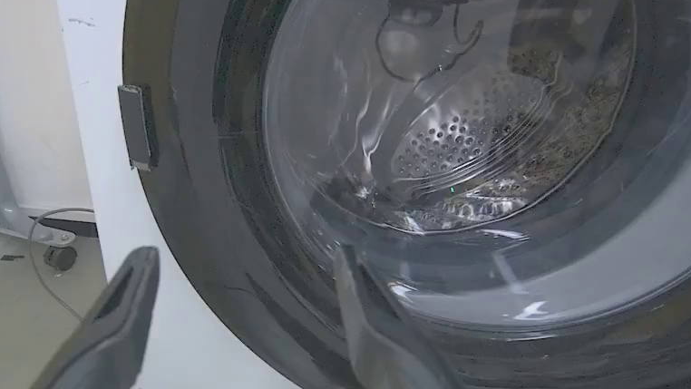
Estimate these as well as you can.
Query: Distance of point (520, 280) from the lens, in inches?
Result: 16.4 inches
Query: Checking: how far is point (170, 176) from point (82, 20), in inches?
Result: 5.0 inches
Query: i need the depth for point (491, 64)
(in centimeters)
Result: 36.5 centimeters
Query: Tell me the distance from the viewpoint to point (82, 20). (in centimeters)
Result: 29.6 centimeters
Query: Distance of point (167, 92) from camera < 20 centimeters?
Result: no
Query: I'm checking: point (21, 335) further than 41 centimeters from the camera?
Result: yes
